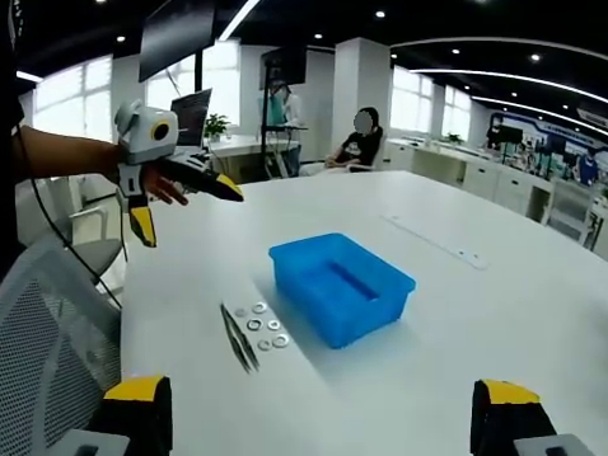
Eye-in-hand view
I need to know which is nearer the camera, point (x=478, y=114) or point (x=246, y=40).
point (x=246, y=40)
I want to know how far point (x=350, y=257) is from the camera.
39.6 cm
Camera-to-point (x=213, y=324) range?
30.1 cm
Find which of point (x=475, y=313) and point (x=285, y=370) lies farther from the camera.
point (x=475, y=313)
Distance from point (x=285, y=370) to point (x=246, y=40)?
505.8 cm
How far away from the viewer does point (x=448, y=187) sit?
104.6 cm
